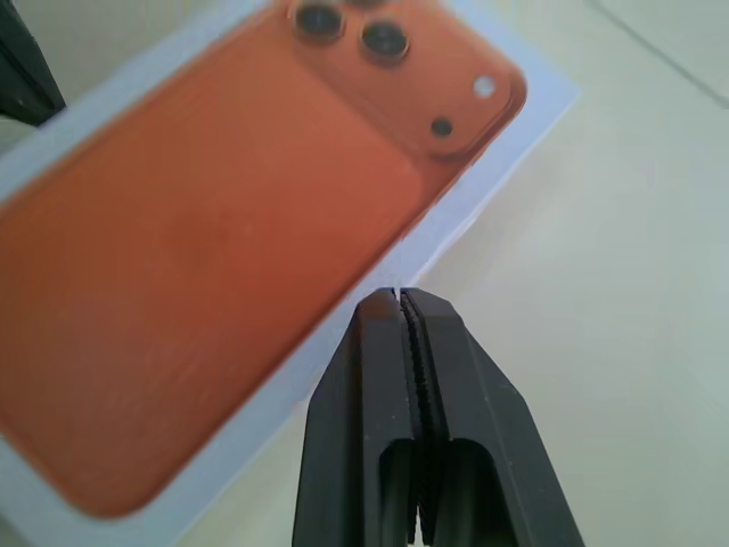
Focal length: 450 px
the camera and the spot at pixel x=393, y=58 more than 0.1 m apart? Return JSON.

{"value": true}

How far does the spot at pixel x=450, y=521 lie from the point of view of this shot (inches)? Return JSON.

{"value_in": 2.4}

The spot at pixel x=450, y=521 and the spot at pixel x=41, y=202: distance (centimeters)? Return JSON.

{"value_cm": 10.8}

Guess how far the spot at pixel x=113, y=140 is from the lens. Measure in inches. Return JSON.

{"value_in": 4.4}

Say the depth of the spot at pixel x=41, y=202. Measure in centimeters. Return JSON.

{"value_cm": 10.3}

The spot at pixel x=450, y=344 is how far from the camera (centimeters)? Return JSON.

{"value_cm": 7.1}

